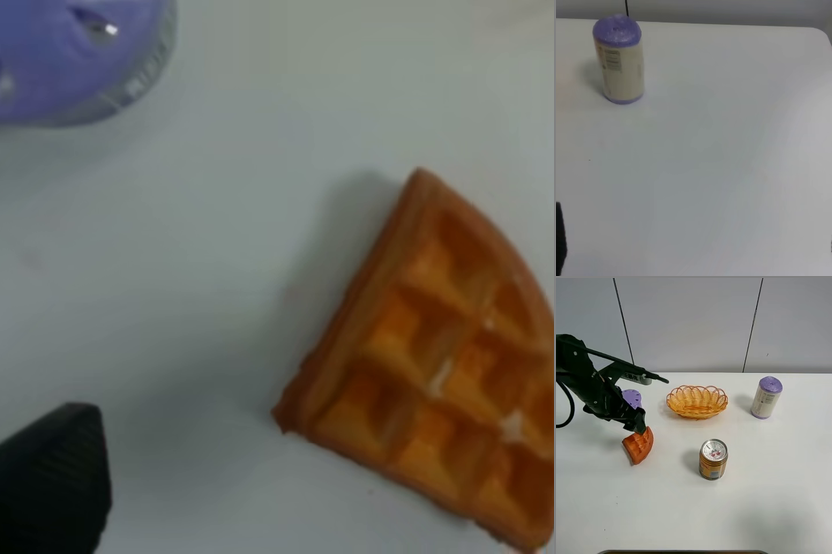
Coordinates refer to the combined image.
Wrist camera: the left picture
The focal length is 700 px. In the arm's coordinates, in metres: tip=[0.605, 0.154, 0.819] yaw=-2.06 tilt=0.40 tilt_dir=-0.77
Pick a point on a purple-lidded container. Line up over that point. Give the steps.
Purple-lidded container: pixel (74, 58)
Where the gripper would land: (356, 397)
Gap right in the picture ≈ -0.060 m
Gap up in the picture ≈ 0.075 m
Picture right, in the arm's axes = (cos(yaw), sin(yaw)) = (cos(-2.06), sin(-2.06)) = (-0.470, -0.883)
Picture up, in the arm's axes = (-sin(yaw), cos(yaw)) = (0.883, -0.470)
Move = gap right · picture right + gap up · picture up = -0.060 · (-0.470, -0.883) + 0.075 · (0.883, -0.470) = (0.094, 0.018) m
Goal = tip + move = (0.605, 0.154) + (0.094, 0.018) = (0.699, 0.172) m
Length of the move = √(0.094² + 0.018²) = 0.096 m
Lined up to begin with (within 0.02 m)? 0.096 ≥ 0.02, so no
